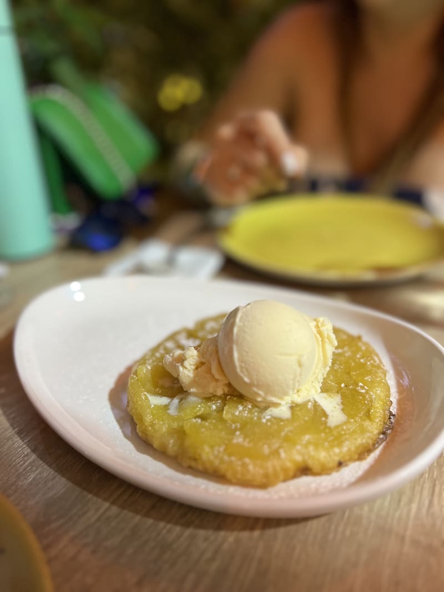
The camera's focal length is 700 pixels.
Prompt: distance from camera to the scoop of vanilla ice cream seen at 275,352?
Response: 34.9cm

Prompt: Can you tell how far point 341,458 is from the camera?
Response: 32.8cm

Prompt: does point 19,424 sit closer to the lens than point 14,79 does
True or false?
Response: true

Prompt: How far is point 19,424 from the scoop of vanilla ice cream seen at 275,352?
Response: 14.0cm

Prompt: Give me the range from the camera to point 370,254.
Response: 50.9cm

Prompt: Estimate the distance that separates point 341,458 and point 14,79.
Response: 34.6cm

